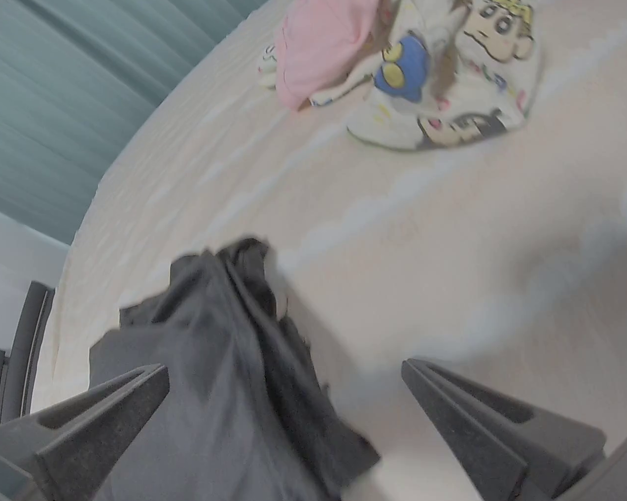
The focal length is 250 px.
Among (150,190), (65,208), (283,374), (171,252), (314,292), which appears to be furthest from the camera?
(65,208)

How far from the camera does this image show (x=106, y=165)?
1343mm

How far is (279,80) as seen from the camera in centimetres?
20.3

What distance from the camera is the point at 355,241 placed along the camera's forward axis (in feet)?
0.436

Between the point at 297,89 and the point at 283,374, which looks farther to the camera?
the point at 297,89

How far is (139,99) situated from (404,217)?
1.639 m

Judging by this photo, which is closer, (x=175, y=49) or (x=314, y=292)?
(x=314, y=292)

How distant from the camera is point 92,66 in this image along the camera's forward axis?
2.785 ft

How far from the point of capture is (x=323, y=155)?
0.171 metres

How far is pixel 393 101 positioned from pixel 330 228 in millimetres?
76

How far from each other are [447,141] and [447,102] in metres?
0.029

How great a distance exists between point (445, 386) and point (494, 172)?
0.320 ft

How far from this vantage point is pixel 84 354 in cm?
28.7

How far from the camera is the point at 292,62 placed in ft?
0.630

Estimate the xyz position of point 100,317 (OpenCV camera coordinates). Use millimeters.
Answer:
(-312, 105, 294)

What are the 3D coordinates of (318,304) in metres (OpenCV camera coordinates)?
(0.003, 0.027, 0.130)

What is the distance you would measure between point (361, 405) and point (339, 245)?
0.255 ft

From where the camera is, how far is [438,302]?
0.333 ft

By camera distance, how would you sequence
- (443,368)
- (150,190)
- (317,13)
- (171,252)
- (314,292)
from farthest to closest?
(150,190)
(171,252)
(317,13)
(314,292)
(443,368)

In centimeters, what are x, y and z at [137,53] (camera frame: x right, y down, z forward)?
(-88.1, -102.9, 91.4)

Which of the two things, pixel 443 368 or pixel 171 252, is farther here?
pixel 171 252

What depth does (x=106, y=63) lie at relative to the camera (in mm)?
871

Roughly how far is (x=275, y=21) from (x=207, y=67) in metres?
0.308
